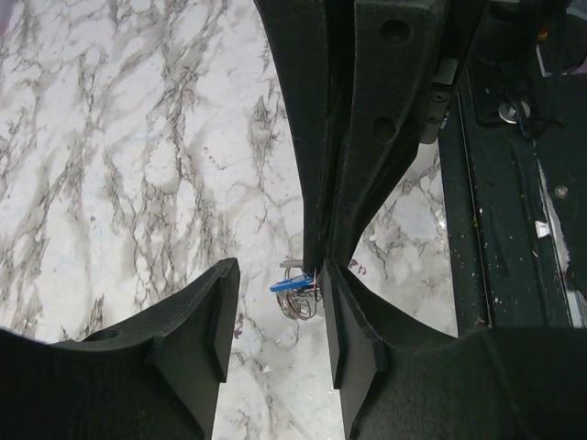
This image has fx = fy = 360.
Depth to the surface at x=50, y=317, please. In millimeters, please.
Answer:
The depth is 411 mm.
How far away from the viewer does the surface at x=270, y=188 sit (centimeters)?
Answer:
41.1 cm.
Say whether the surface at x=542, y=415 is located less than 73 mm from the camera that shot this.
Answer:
yes
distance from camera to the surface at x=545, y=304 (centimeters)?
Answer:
It's roughly 31.5 cm from the lens.
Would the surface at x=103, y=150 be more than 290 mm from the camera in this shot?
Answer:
yes
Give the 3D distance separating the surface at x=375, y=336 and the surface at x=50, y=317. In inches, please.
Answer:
It comes to 18.1 in.
